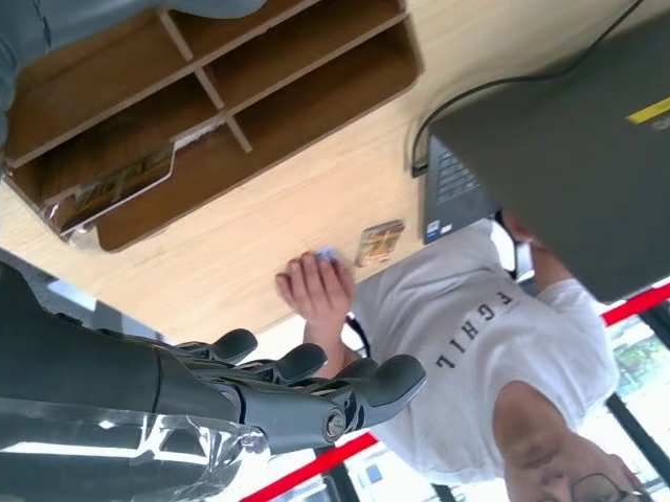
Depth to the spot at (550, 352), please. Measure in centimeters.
~86.8 centimetres

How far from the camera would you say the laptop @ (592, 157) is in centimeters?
~41.3 centimetres

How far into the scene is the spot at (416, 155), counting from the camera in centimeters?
~52.4 centimetres

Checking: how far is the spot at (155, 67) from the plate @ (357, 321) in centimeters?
no plate in view

